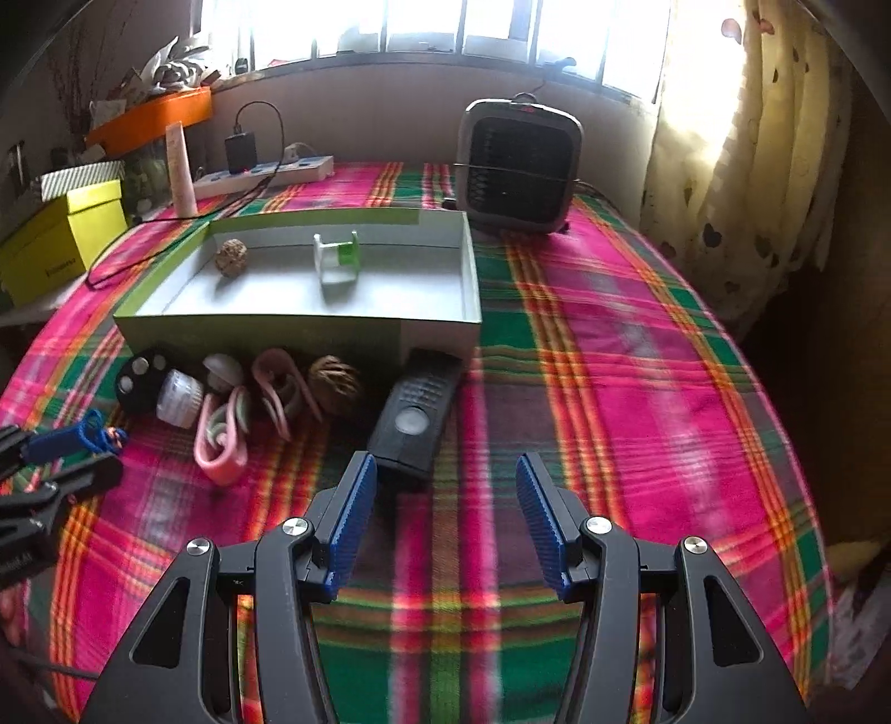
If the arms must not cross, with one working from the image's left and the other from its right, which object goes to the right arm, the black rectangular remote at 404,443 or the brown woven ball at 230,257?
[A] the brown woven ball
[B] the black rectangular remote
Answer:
[B] the black rectangular remote
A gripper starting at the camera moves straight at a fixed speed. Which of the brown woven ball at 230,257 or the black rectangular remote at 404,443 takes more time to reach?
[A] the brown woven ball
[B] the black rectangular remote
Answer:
[A] the brown woven ball
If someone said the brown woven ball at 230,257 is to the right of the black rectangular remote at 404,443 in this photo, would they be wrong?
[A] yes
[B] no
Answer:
[A] yes
